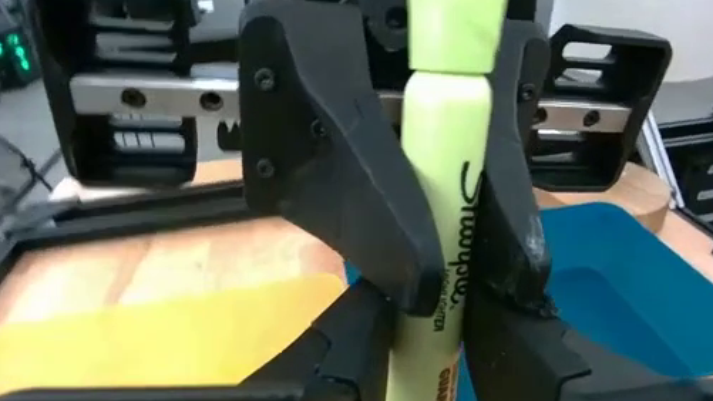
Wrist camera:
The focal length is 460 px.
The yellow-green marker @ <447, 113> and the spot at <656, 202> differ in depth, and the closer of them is the yellow-green marker @ <447, 113>.
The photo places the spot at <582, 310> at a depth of 383 mm.
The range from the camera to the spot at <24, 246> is 511 mm.
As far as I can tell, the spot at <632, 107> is 152 mm from the camera.
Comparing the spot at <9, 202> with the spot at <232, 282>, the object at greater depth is the spot at <9, 202>.
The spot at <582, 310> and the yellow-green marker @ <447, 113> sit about 369 mm from each other.
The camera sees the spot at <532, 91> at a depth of 129 mm.
